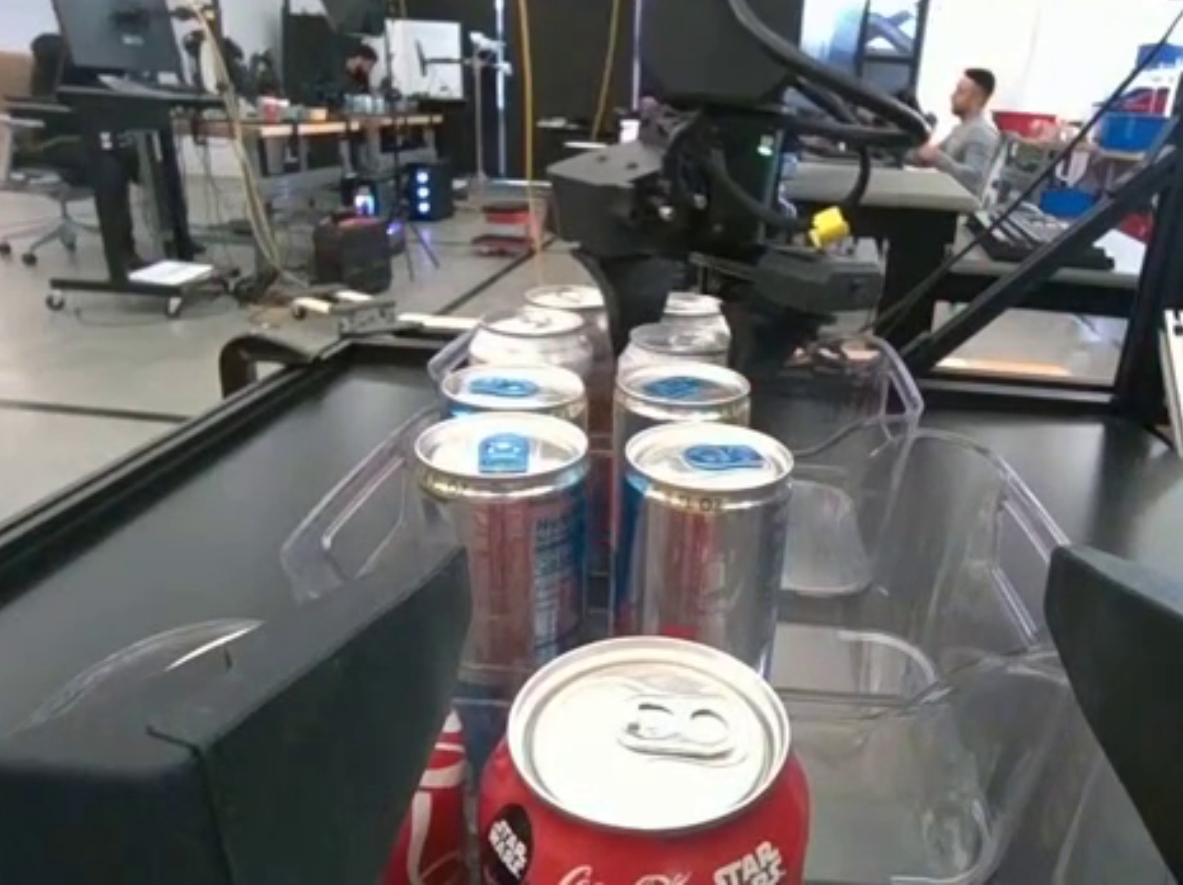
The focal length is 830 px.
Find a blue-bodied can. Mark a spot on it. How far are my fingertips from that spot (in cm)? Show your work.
Where the fingertips would meet: pixel (778, 580), depth: about 11.0 cm
Blue-bodied can: pixel (703, 525), depth: about 23.2 cm
Forward = object depth - fingertip depth = 23.2 - 11.0 = 12.2 cm
Right of the fingertips: about -1.0 cm
Down from the fingertips: about 0.6 cm
Distance = sqrt(forward^2 + right^2 + down^2) = sqrt(12.2^2 + (-1.0)^2 + 0.6^2) = 12.3 cm
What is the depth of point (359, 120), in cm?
434.9
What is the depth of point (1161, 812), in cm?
8.8
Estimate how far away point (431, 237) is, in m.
5.124
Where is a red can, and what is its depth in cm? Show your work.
Position in the image: (647, 782)
Opposite edges: (492, 760), (795, 760)
Size in pixels = 795 - 492 = 303 px
Actual size: about 5.7 cm
Depth = focal length * actual size / size in pixels = 830 * 5.7 / 303 = 15.6 cm
